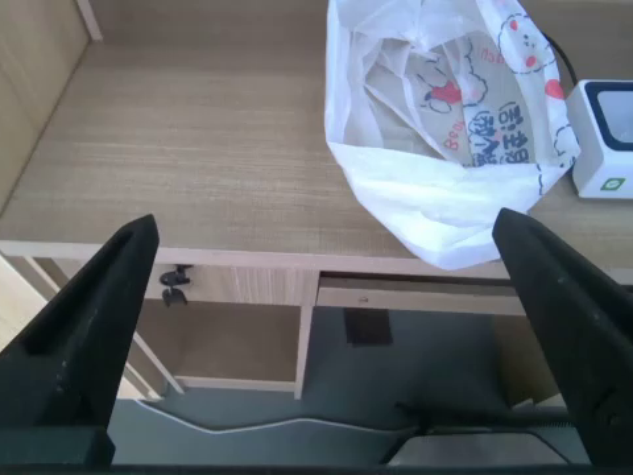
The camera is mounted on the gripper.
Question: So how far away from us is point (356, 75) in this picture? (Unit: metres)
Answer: Approx. 0.50 metres.

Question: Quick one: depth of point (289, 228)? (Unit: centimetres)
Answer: Approx. 40 centimetres.

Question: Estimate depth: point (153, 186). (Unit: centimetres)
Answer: Approx. 42 centimetres.

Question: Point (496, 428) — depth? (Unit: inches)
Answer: Approx. 38 inches.

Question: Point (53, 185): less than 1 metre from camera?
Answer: Yes.

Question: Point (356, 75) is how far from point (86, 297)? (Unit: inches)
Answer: Approx. 18 inches.

